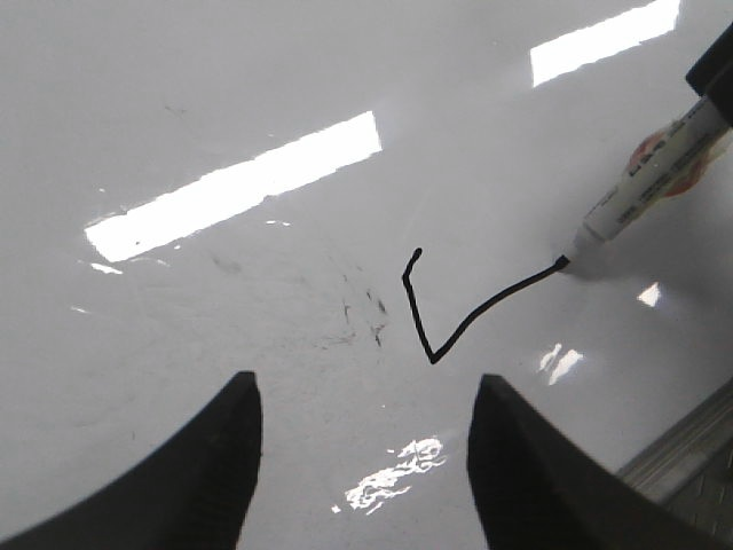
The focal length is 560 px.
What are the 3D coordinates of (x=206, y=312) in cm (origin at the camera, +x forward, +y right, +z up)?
(21.4, -6.1, -2.3)

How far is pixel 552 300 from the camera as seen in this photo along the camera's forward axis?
10.16 inches

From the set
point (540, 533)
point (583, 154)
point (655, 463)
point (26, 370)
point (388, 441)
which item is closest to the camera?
point (540, 533)

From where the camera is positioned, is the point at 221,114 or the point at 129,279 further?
the point at 221,114

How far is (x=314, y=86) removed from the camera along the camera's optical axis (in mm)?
265

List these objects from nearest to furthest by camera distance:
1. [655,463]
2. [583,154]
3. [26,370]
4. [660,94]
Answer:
[26,370]
[655,463]
[583,154]
[660,94]

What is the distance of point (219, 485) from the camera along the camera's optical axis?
0.09 metres

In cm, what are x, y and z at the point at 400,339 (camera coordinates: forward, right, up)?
(23.1, 1.4, -3.6)

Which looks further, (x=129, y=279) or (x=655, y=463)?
(x=655, y=463)

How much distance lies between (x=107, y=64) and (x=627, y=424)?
0.27 metres

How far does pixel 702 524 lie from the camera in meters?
0.23

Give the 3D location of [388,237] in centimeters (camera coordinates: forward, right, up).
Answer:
(24.7, 1.0, 0.6)

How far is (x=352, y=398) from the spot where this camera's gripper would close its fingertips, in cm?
10.3

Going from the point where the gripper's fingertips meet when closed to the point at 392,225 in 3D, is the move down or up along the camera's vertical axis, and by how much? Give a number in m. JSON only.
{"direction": "up", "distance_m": 0.045}

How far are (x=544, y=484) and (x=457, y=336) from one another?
162 millimetres

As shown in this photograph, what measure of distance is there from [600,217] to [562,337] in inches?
2.18

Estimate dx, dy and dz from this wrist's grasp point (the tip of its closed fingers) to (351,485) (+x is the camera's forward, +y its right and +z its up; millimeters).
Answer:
(89, -5, -51)

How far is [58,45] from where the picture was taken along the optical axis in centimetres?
23.6

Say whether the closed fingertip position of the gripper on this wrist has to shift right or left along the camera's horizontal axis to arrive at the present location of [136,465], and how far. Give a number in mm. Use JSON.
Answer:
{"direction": "left", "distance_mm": 31}

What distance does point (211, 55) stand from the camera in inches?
10.04

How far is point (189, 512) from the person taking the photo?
7.1cm

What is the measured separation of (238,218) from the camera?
0.23 m

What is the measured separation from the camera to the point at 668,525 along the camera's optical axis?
68 millimetres

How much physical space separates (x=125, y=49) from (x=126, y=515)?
0.742 feet

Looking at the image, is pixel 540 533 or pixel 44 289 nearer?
pixel 540 533

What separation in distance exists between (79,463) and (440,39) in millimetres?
250

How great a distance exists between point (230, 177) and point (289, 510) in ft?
0.43
